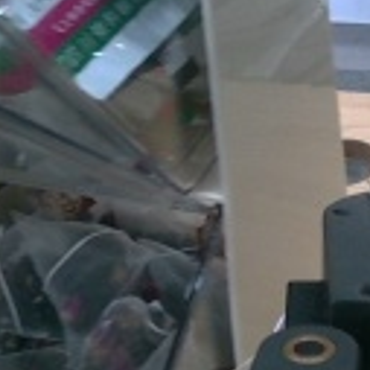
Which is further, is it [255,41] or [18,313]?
[18,313]

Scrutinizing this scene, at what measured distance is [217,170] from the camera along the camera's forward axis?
0.19 meters

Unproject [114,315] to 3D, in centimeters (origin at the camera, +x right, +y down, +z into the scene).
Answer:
(-2.3, 4.6, 23.0)

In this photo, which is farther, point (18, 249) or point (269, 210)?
point (18, 249)

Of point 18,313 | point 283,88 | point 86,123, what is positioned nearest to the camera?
point 86,123

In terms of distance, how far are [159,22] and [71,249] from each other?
0.359 feet

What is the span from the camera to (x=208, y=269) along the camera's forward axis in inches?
8.83

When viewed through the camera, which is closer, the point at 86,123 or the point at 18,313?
the point at 86,123

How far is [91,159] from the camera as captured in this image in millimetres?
174

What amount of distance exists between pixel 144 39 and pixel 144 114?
0.02m

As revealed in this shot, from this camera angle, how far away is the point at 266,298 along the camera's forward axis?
211mm

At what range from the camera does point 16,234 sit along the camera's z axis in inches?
10.55

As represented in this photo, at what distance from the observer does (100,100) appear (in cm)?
15.0

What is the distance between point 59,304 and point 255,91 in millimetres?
118

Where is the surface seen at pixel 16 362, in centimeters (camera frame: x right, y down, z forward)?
(-6.2, 6.7, 25.3)

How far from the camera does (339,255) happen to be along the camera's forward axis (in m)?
0.09

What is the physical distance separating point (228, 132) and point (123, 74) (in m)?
0.04

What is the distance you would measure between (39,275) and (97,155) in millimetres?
100

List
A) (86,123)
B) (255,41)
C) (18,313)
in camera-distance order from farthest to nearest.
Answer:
(18,313)
(255,41)
(86,123)

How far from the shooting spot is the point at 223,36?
168 millimetres

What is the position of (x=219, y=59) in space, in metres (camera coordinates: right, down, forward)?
(0.010, -0.032, 0.167)

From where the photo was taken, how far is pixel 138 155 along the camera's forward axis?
0.548 feet

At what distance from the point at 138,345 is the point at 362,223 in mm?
128
